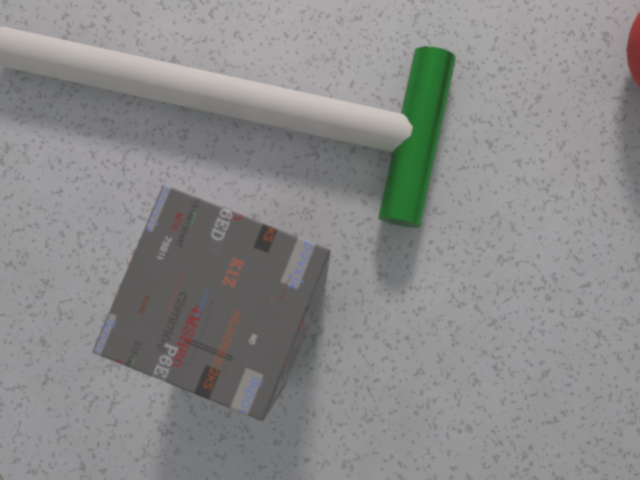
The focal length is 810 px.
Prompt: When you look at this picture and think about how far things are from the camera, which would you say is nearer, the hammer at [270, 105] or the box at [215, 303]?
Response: the box

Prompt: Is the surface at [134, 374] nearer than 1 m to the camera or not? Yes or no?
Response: yes

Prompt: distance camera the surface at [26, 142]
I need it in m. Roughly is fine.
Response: 0.52 m

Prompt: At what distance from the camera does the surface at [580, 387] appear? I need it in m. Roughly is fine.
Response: 0.50 m

